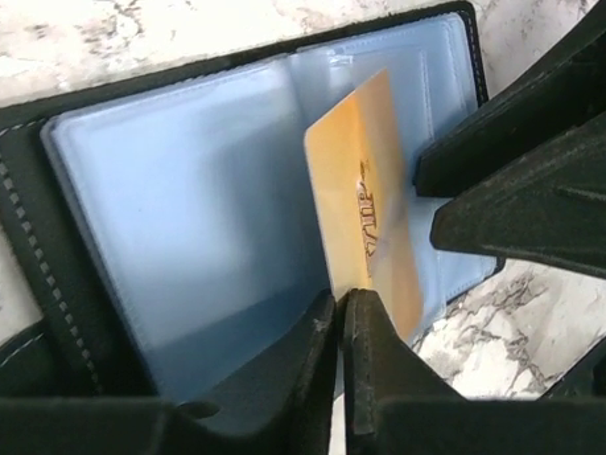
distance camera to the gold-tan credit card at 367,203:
155 mm
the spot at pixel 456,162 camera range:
177 mm
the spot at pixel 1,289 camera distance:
121 mm
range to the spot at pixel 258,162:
145 mm
